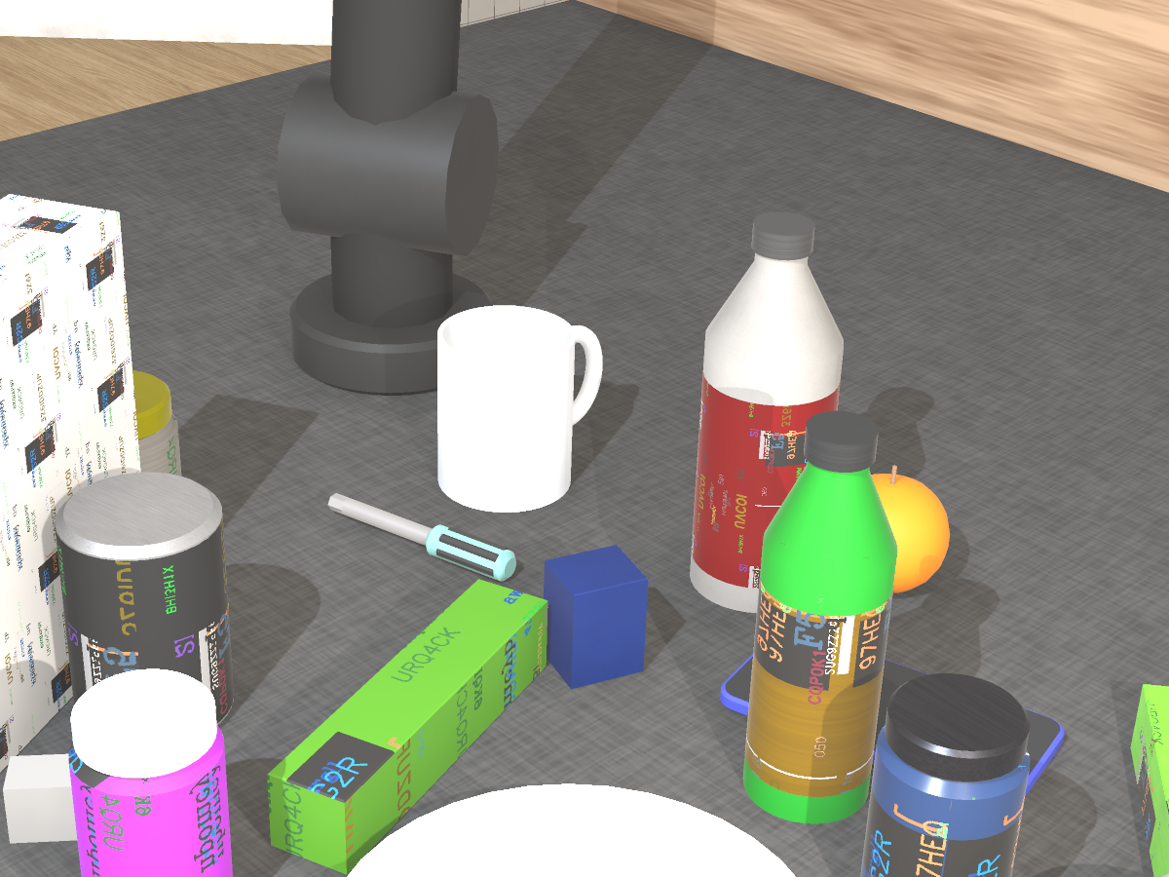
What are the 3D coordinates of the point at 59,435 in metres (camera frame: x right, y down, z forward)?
(-0.236, -0.002, 0.921)

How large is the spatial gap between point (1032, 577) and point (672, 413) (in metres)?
0.26

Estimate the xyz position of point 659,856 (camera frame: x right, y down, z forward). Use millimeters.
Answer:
(32, 178, 872)

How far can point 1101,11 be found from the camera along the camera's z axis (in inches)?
63.10

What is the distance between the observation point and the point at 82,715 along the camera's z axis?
0.79 m

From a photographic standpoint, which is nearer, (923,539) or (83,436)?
(83,436)

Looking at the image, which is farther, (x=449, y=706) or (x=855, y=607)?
(x=449, y=706)

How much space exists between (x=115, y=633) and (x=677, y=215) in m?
0.73

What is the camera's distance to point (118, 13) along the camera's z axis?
3.94 m

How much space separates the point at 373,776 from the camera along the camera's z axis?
34.22 inches

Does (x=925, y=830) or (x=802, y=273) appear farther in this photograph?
(x=802, y=273)

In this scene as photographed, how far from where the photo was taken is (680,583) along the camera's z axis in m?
1.08

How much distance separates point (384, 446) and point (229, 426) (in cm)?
9.6

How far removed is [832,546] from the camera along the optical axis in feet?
2.78

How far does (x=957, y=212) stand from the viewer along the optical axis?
1.56 metres

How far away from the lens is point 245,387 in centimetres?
126.7

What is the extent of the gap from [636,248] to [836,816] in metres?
0.65

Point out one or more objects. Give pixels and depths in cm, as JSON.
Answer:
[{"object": "jar", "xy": [149, 779], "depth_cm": 78.2}, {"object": "can", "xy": [145, 582], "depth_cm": 89.5}]
